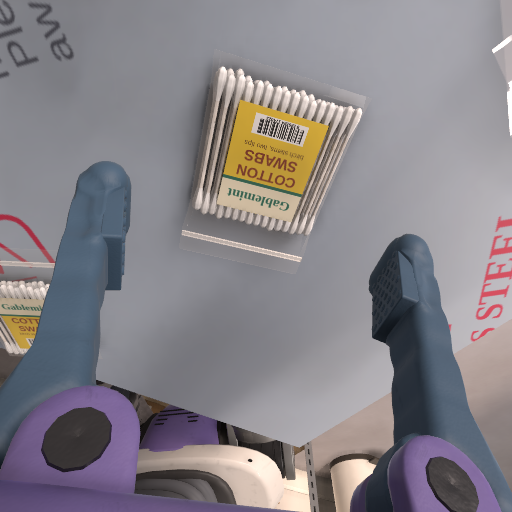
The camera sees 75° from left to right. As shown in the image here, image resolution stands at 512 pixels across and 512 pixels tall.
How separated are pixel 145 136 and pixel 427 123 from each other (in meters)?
0.145

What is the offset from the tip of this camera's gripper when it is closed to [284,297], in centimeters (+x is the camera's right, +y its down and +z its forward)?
(1.9, 4.1, 10.8)

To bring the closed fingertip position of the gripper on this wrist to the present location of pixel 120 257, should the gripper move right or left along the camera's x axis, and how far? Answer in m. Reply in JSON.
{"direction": "left", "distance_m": 0.042}

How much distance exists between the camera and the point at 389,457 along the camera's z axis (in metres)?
0.070

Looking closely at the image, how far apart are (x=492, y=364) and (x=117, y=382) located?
4.335 feet

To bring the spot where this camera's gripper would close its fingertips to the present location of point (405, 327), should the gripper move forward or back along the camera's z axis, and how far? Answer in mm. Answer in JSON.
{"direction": "back", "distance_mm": 31}

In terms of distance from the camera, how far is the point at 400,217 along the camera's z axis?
0.665 ft

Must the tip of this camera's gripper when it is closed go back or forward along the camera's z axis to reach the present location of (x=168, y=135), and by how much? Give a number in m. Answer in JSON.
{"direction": "forward", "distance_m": 0.040}

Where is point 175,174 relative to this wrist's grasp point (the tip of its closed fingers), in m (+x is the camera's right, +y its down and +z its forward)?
(-0.047, -0.035, 0.053)

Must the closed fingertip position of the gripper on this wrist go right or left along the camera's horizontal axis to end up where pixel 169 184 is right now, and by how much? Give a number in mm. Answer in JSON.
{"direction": "left", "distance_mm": 52}

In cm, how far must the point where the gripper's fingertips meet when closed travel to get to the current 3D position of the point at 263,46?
8.5

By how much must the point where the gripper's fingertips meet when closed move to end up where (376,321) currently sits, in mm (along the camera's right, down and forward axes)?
(41, 34, -16)

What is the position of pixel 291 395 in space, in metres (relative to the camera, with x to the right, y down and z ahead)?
(0.034, 0.134, 0.321)

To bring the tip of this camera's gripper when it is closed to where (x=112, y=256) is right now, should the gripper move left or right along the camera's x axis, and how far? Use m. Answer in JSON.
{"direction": "left", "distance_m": 0.043}

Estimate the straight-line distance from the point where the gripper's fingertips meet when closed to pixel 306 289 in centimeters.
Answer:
11.4

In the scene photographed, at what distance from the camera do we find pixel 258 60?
0.154 meters

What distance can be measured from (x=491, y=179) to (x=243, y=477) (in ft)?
2.051

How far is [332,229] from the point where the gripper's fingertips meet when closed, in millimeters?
86

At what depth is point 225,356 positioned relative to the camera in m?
0.286

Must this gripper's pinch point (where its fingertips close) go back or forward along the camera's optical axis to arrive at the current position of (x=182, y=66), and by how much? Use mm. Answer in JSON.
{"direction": "forward", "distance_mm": 21}
